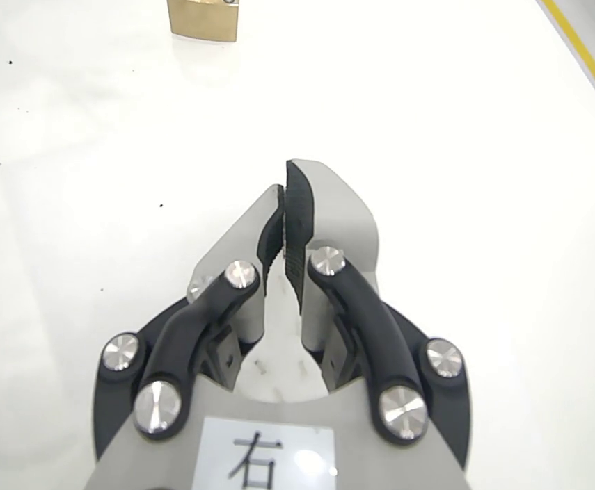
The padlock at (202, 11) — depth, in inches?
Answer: 7.0
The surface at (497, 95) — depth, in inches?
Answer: 9.5
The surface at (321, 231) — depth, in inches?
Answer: 3.8
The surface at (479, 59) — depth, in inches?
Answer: 9.6
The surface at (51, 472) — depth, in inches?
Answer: 5.6
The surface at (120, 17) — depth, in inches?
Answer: 7.3
